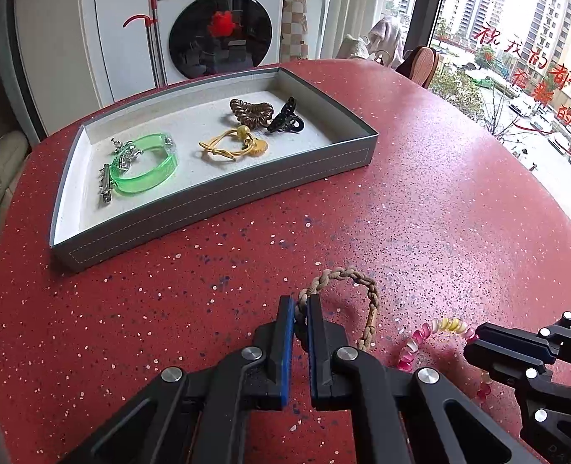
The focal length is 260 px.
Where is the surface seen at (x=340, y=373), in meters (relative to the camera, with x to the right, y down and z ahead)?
(0.017, 0.045, 0.073)

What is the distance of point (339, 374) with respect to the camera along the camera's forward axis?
0.238 ft

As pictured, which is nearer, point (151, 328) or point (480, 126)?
point (151, 328)

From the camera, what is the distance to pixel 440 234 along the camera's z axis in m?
0.20

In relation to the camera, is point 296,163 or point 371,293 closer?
point 371,293

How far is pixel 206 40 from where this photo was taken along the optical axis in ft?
2.97

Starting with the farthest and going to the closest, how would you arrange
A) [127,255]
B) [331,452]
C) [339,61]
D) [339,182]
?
[339,61] > [339,182] > [127,255] > [331,452]

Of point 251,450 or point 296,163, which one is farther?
point 296,163

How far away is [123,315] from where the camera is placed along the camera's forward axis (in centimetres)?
14.4

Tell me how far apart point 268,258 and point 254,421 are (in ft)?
0.35

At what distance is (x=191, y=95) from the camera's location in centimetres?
29.6

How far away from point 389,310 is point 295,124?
8.28 inches

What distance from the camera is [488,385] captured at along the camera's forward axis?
4.31 inches

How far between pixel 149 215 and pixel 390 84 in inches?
18.54

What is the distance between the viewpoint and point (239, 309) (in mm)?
154

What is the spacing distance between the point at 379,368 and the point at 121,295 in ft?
0.55

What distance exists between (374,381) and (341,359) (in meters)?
0.01

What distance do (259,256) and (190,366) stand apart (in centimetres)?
8.6

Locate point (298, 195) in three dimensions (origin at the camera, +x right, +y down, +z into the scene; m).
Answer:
(0.010, -0.030, 0.214)

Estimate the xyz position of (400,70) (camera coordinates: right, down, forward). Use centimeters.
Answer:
(40.9, -59.2, 74.1)

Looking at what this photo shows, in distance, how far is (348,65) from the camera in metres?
0.46

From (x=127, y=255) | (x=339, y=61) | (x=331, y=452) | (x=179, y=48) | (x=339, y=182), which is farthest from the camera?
(x=179, y=48)

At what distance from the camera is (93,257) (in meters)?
0.16
